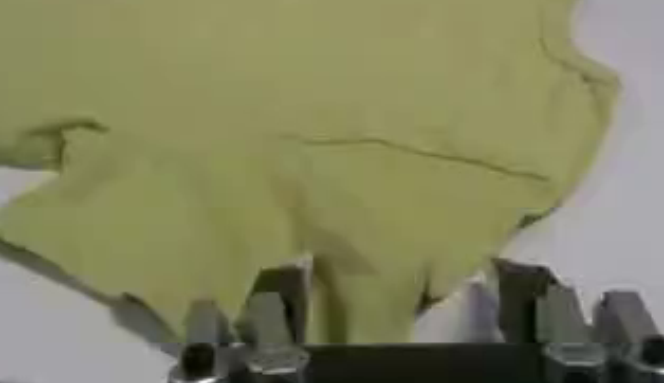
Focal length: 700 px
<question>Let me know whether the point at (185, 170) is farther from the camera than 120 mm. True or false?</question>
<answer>true</answer>
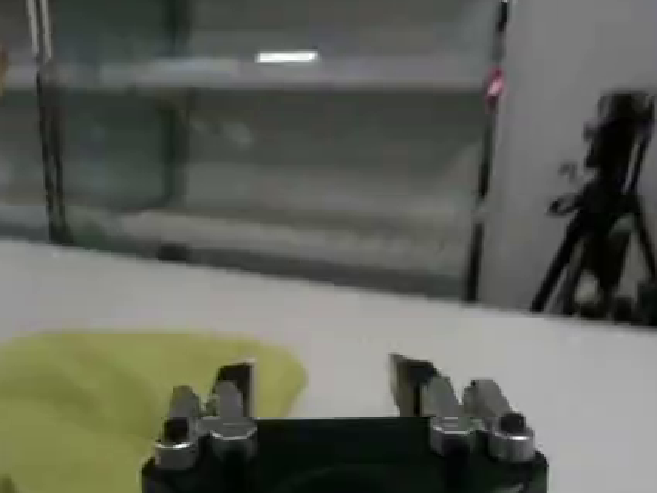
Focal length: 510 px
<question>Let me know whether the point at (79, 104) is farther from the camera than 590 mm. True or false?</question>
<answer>true</answer>
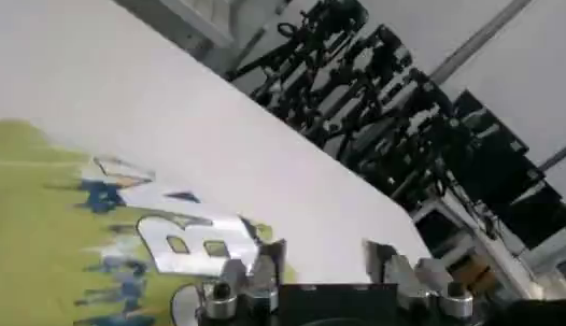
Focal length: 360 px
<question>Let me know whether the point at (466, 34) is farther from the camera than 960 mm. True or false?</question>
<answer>true</answer>
